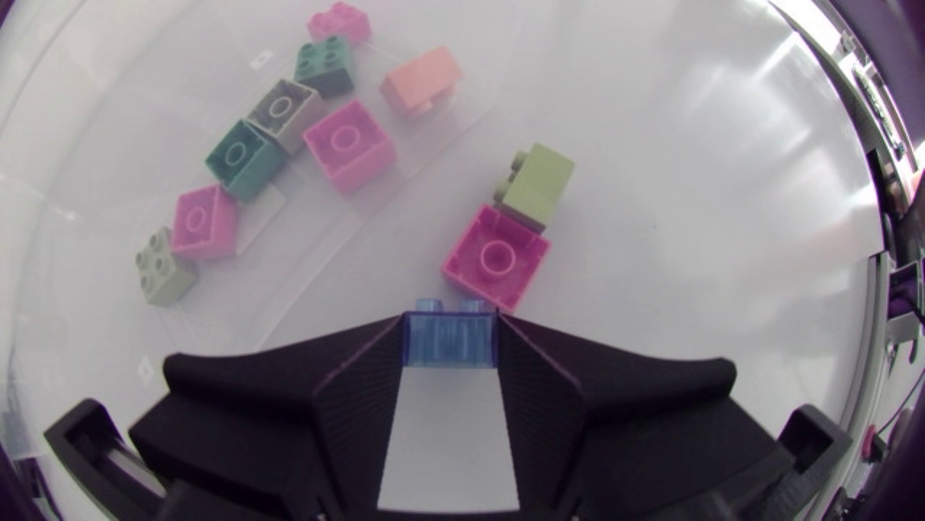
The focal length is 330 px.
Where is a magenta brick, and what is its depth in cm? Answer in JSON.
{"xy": [493, 262], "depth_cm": 12.4}
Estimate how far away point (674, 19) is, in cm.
20.3
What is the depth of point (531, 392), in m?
0.066
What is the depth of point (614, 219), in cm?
14.7
